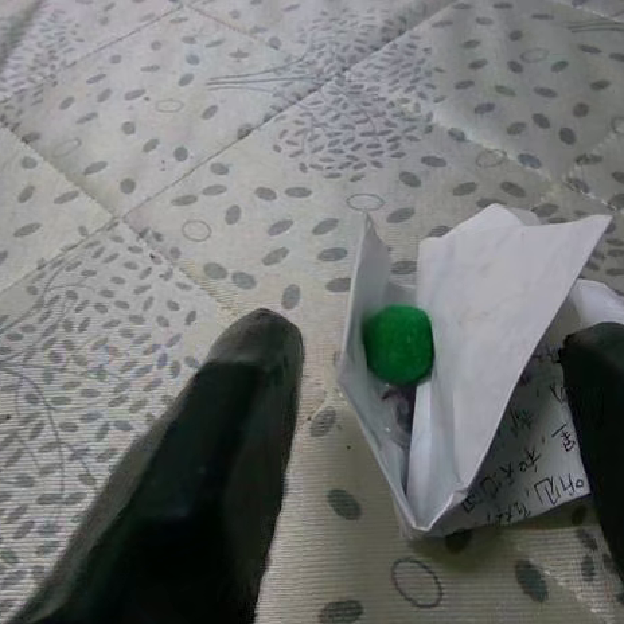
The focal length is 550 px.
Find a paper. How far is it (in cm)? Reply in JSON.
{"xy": [440, 483], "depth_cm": 10.4}
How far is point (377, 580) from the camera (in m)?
0.11
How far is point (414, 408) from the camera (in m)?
0.12
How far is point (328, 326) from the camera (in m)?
0.15
